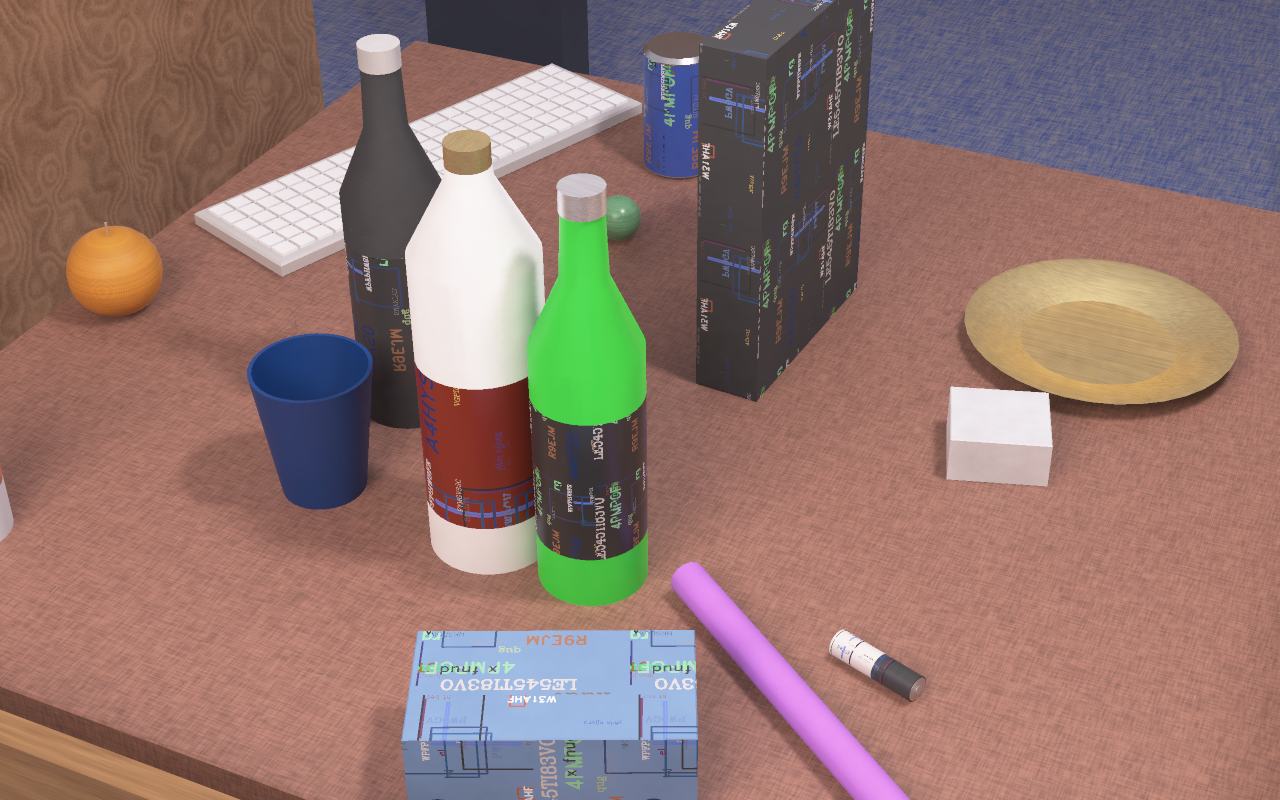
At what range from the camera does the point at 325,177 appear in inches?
69.94

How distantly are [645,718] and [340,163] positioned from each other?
83.0 centimetres

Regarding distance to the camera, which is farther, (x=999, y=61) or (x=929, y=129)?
(x=999, y=61)

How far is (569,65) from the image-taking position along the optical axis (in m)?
3.466

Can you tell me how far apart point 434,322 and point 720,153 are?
285 mm

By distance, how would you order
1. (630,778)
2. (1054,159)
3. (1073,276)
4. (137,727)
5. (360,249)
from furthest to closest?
(1054,159) → (1073,276) → (360,249) → (137,727) → (630,778)

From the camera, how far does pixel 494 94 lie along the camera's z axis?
1.914 metres

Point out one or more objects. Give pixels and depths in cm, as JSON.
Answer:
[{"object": "keyboard", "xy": [508, 112], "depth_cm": 188.1}, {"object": "plate", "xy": [1101, 331], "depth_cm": 157.6}]

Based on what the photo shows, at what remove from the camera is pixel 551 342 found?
1207 mm

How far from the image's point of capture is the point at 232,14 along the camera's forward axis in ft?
6.502

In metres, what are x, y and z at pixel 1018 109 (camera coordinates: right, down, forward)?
(0.715, -0.549, 3.665)

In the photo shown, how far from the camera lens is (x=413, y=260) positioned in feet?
4.013

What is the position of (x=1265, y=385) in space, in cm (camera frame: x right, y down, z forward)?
(48.9, -1.1, 151.8)

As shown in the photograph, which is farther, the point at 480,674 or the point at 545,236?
the point at 545,236

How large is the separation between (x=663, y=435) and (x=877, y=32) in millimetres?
2645

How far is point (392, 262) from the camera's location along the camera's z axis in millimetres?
1397

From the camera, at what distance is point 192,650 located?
1.278 m

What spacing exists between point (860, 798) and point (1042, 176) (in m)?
0.828
